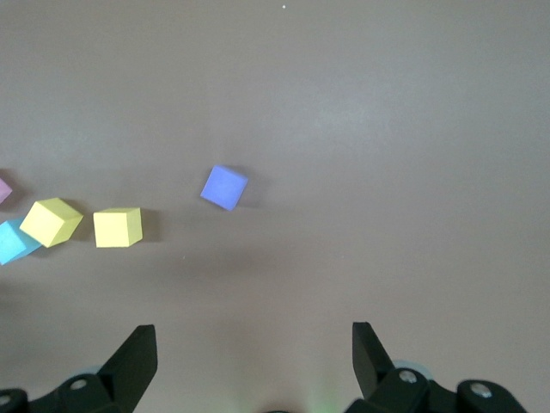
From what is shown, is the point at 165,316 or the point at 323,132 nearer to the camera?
the point at 323,132

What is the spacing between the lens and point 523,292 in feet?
2.113

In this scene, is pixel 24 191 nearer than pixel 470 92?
No

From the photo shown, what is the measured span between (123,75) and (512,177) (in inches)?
29.26

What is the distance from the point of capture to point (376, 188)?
62.3 cm

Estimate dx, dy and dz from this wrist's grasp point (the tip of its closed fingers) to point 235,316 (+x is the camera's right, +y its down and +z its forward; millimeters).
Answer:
(-73, 160, 511)

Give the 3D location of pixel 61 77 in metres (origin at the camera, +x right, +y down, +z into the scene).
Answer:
(-0.400, -0.243, 0.611)

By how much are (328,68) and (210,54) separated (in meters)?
0.213

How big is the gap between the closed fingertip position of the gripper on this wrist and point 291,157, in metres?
0.483

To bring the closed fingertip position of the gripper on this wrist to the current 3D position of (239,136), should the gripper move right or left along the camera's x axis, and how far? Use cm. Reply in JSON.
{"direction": "left", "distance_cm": 5.9}

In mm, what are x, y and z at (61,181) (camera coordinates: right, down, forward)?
(-420, -52, 642)

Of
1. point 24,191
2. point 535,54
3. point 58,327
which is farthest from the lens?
point 58,327

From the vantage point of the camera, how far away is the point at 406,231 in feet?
2.081

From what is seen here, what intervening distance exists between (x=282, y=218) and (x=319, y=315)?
0.690 ft

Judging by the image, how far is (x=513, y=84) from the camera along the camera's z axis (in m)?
0.584

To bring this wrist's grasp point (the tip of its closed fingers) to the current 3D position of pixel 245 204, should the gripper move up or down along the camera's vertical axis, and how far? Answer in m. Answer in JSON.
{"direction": "up", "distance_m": 0.067}

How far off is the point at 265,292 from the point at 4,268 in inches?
21.16

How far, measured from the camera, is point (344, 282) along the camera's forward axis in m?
0.655

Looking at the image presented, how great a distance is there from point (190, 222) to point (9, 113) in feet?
1.305

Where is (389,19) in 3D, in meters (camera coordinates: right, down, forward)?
(0.197, -0.329, 0.575)

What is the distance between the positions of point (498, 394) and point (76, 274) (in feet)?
2.464

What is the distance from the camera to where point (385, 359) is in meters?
0.117

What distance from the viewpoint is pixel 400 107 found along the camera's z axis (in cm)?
59.8

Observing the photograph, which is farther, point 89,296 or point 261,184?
point 89,296

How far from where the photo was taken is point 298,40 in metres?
0.587

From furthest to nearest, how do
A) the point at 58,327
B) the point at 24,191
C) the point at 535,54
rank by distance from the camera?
the point at 58,327 > the point at 24,191 > the point at 535,54

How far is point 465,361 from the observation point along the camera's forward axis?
2.203ft
